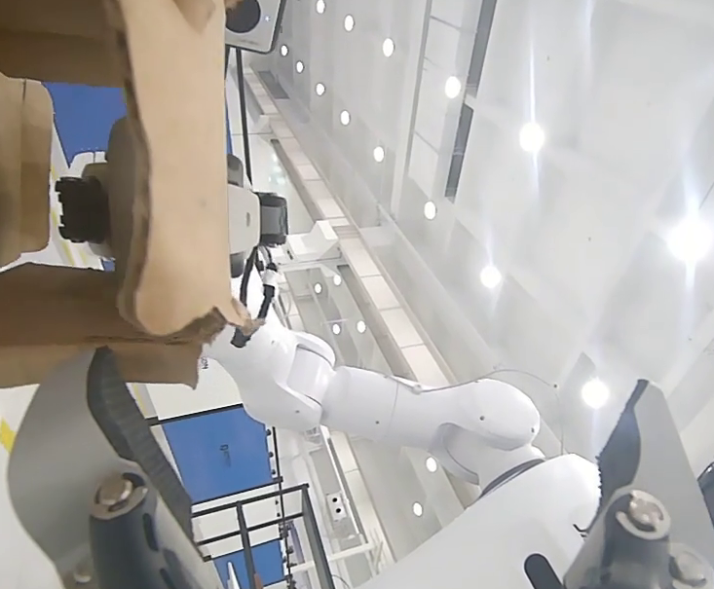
<question>what is distance of the spot at pixel column 578, row 46 to the camera
[metres] Reply in plain English.</question>
<answer>Looks like 4.46 meters.</answer>
<question>depth of the spot at pixel column 605, row 138
[metres] Reply in plain English.</question>
<answer>Depth: 4.37 meters.</answer>
<question>What's the depth of the spot at pixel column 343, row 323 in this frame, in metres? Reply in plain English.</question>
<answer>7.17 meters or so.</answer>
<question>depth from camera for the spot at pixel column 655, row 117
[metres] Reply in plain English.</question>
<answer>Its depth is about 3.98 meters.</answer>
<question>Farther one, the spot at pixel column 639, row 457 or the spot at pixel column 689, row 59? Reply in plain English.</question>
<answer>It's the spot at pixel column 689, row 59.</answer>
<question>Checking: how far is the spot at pixel column 58, row 444 from my camera right now, in metres? Reply in plain English.</question>
<answer>Somewhere near 0.09 meters.</answer>
<question>how far between the spot at pixel column 605, row 138 and the spot at pixel column 58, row 444
[metres] Reply in plain English.</question>
<answer>~5.12 meters</answer>
